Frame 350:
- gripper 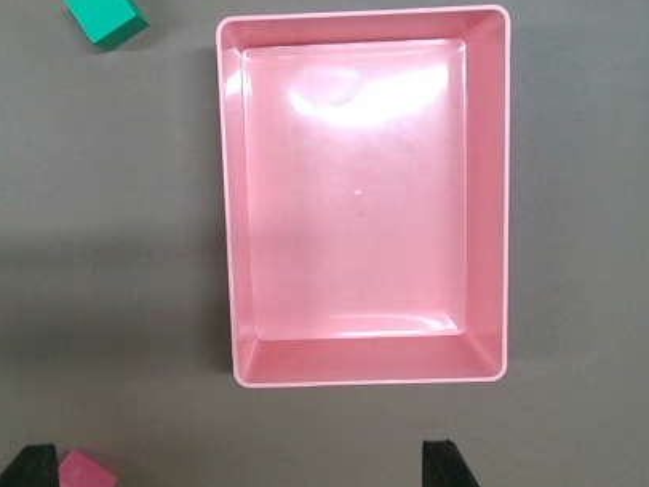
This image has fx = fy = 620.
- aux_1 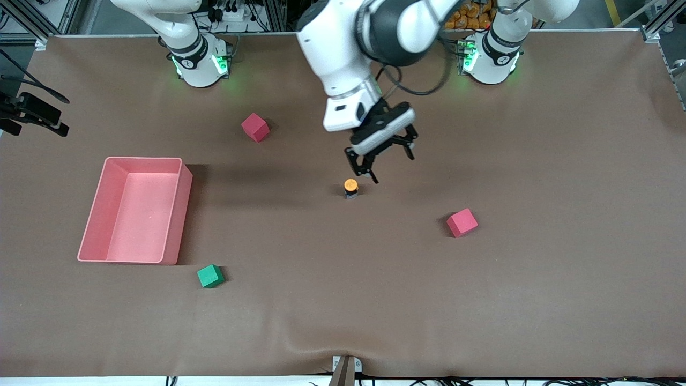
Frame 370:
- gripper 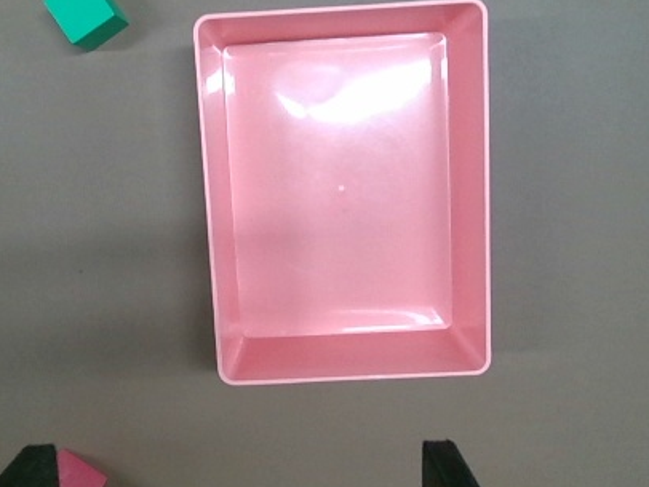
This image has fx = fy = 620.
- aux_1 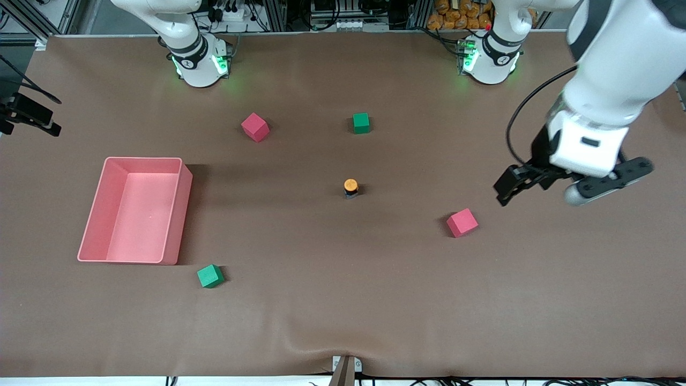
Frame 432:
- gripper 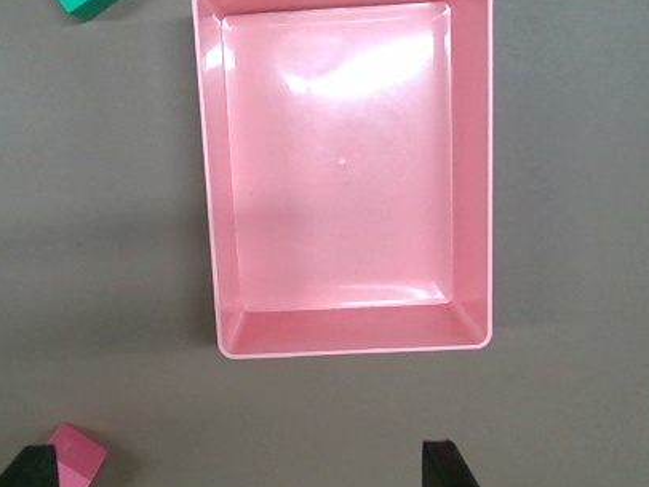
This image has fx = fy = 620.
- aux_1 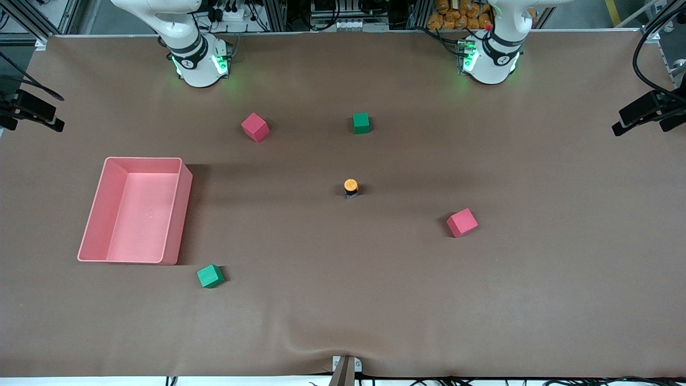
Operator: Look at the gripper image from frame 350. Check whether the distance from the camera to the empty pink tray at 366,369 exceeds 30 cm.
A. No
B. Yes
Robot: B.
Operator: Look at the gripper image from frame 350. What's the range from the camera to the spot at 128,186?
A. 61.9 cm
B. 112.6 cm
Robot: A.
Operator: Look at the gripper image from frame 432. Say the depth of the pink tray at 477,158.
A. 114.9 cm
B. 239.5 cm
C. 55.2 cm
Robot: C.
